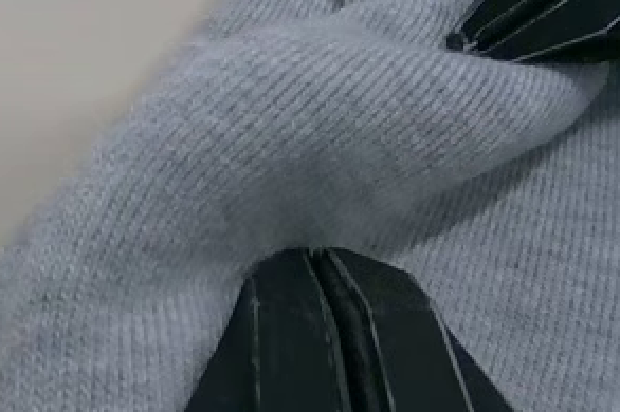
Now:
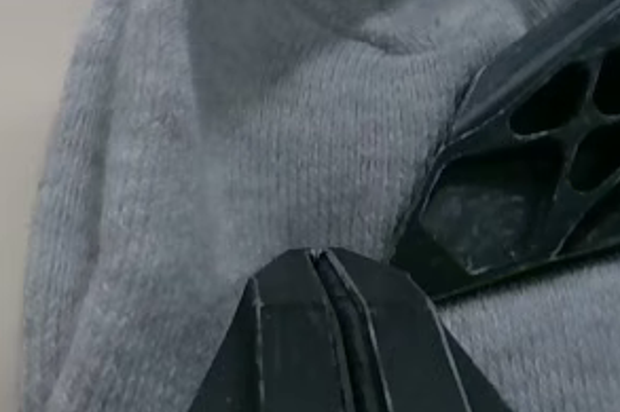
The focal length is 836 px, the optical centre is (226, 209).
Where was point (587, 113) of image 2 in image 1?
moved
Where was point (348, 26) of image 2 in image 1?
out of view
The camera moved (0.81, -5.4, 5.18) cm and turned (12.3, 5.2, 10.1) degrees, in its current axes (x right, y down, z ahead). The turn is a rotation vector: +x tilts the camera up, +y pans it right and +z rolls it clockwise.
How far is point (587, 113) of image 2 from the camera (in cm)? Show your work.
In image 1: it moved, so can't triangulate
Depth by eye ≈ 10.2 cm
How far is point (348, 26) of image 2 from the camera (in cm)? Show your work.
In image 1: out of view, so can't triangulate
Depth by eye ≈ 12.4 cm
